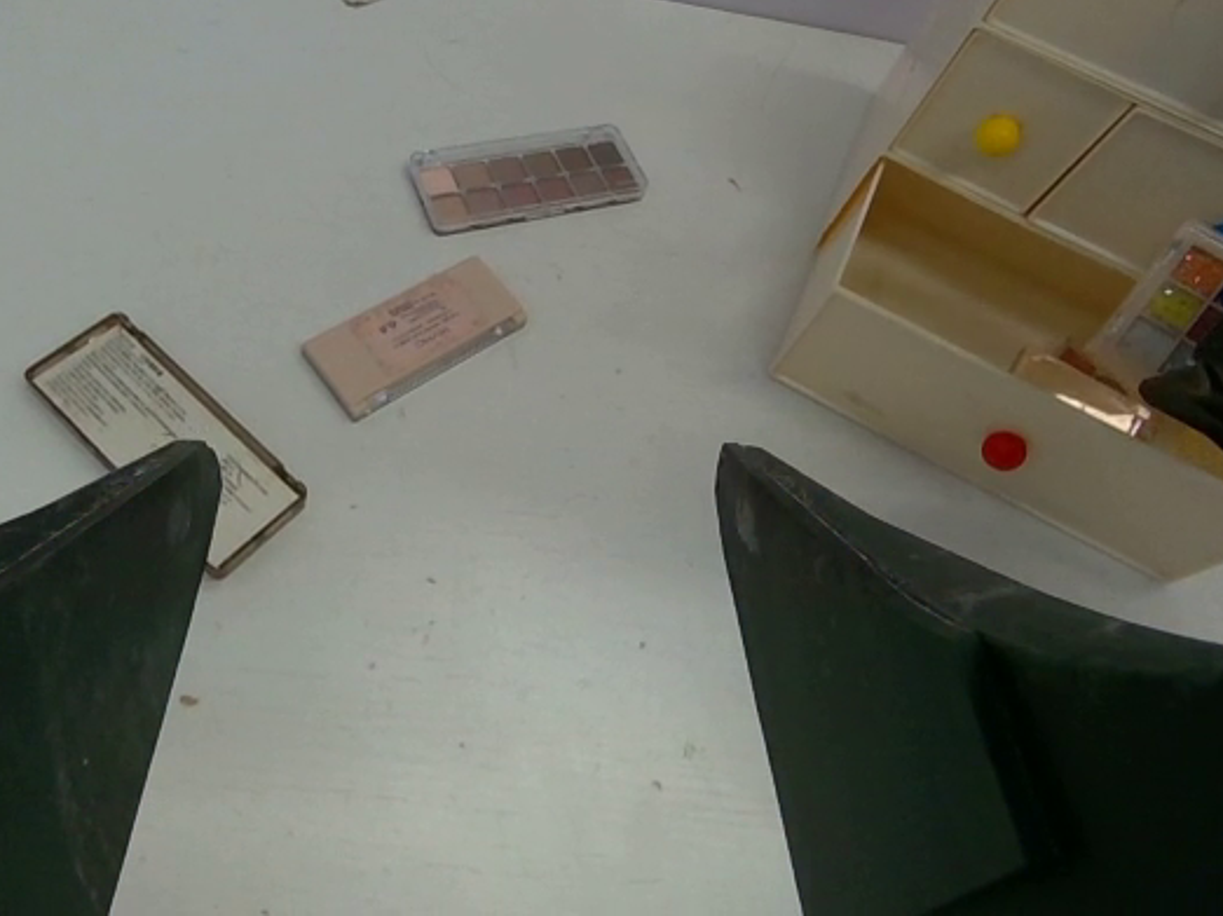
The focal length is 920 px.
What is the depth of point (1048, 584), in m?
0.444
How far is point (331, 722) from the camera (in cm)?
35.6
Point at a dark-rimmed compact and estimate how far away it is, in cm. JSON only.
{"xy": [127, 387], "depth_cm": 40.3}
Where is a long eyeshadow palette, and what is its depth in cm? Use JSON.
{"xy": [525, 179], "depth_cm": 52.3}
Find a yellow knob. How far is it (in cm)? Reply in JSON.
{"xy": [999, 137], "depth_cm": 42.8}
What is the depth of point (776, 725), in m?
0.119
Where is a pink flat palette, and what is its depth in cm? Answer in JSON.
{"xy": [415, 331], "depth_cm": 44.8}
